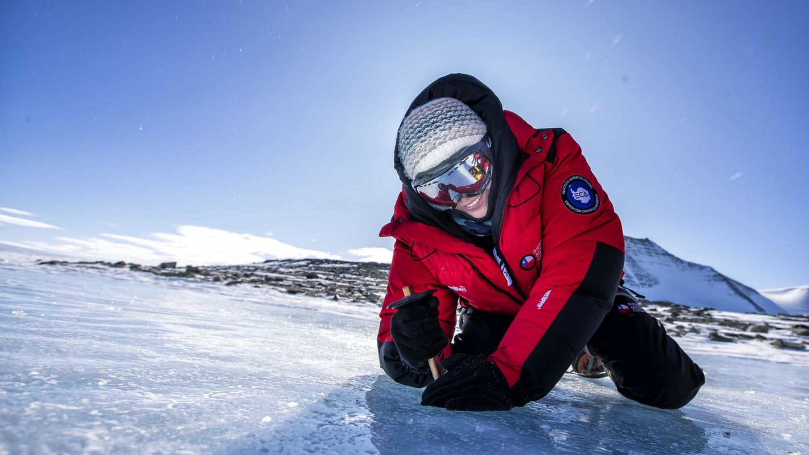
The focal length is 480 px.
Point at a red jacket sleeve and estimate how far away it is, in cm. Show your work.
Location: (565, 277)
Edges: (531, 400), (579, 148)
Apparent size = sqrt((579 - 531)^2 + (400 - 148)^2) = 257 px
Actual size: about 48.7 cm
Depth = focal length * actual size / apparent size = 480 * 48.7 / 257 = 91.0 cm
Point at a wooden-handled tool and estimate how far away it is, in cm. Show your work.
Location: (434, 359)
Edges: (405, 286), (438, 377)
Apparent size = sqrt((438 - 405)^2 + (377 - 286)^2) = 97 px
Actual size: about 19.0 cm
Depth = focal length * actual size / apparent size = 480 * 19.0 / 97 = 94.0 cm
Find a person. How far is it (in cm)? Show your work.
Location: (510, 265)
Edges: (411, 105), (654, 406)
Apparent size = sqrt((654 - 411)^2 + (406 - 105)^2) = 387 px
Actual size: about 83.4 cm
Depth = focal length * actual size / apparent size = 480 * 83.4 / 387 = 103.4 cm
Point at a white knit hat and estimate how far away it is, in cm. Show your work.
Location: (437, 133)
Edges: (399, 158), (473, 111)
Apparent size = sqrt((473 - 399)^2 + (158 - 111)^2) = 88 px
Actual size: about 18.7 cm
Depth = focal length * actual size / apparent size = 480 * 18.7 / 88 = 102.0 cm
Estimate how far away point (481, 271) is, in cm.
111.8
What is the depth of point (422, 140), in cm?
99.7
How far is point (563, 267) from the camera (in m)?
0.910
